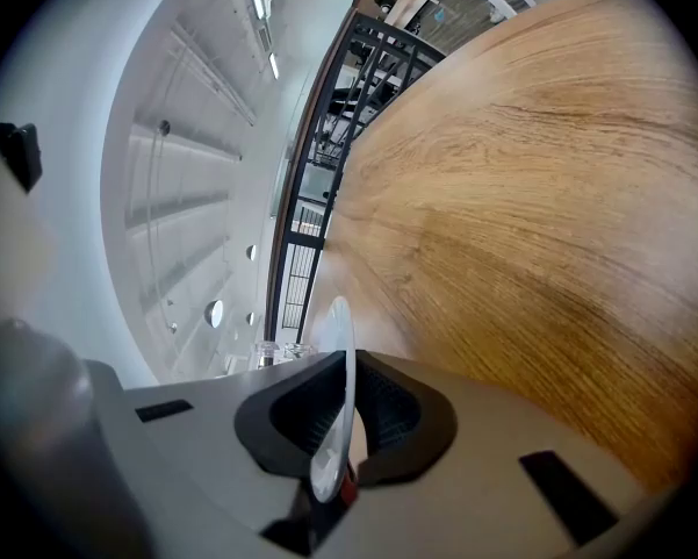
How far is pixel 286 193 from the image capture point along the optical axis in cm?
71.6

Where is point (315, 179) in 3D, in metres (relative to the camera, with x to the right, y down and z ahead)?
(-1.135, -3.310, 5.219)

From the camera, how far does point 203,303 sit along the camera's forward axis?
3.840 m

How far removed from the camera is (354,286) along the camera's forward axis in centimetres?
32.9

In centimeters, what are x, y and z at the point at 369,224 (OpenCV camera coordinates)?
(3.8, -9.9, 30.6)

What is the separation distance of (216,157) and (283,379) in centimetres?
522.8

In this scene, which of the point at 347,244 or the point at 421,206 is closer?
the point at 421,206

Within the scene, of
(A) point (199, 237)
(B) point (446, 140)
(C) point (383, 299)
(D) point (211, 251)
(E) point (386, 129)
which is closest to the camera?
(B) point (446, 140)

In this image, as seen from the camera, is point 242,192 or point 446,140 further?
point 242,192

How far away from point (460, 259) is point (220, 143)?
520.4 centimetres

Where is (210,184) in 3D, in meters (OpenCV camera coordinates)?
(-3.363, -2.239, 3.215)

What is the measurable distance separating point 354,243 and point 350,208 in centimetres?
14.0

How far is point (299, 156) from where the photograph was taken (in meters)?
0.643

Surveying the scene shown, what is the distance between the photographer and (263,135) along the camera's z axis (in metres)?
3.735

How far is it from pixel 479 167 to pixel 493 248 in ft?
0.231

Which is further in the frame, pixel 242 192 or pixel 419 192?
pixel 242 192

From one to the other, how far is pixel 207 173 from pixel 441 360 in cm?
502.3

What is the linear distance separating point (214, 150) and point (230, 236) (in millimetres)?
2496

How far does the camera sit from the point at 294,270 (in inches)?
241.78

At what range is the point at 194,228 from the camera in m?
3.133

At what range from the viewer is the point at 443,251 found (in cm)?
14.2

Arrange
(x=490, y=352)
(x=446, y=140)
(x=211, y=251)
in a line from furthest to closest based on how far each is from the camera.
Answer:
(x=211, y=251)
(x=446, y=140)
(x=490, y=352)

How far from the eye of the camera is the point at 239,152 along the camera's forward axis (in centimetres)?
359.2
